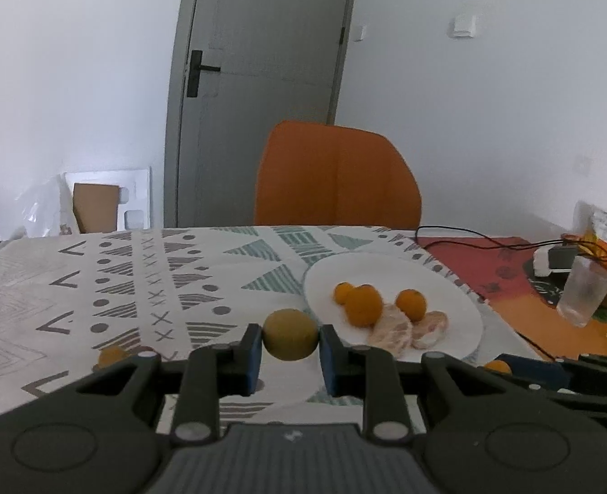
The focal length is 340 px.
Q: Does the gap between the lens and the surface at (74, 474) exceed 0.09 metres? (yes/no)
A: no
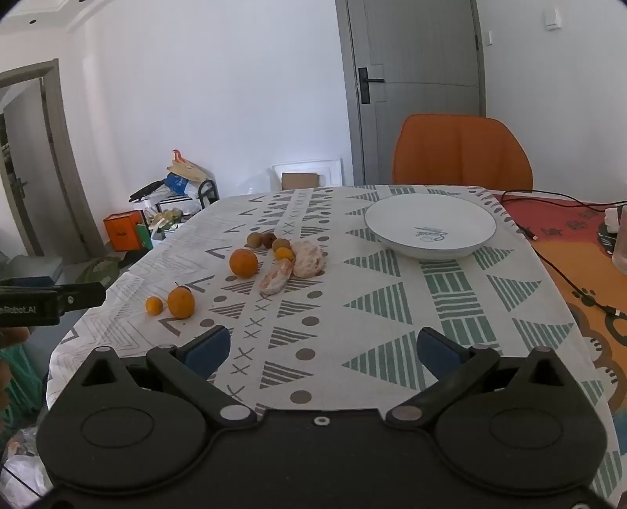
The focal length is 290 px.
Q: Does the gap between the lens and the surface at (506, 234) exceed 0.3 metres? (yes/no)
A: yes
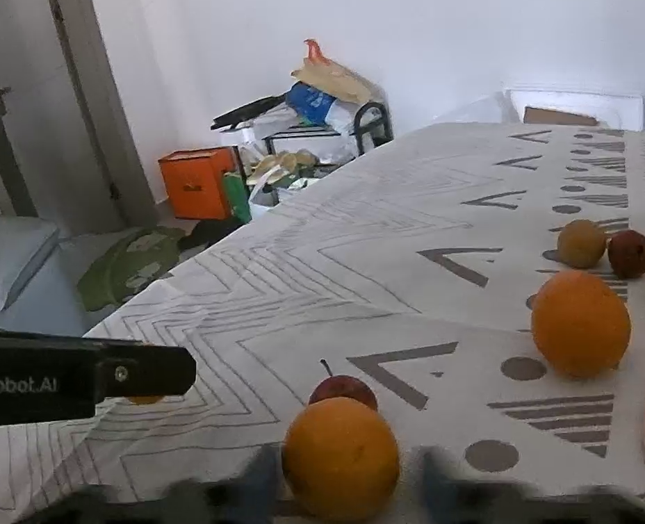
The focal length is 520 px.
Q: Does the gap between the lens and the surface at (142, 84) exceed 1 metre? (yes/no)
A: yes
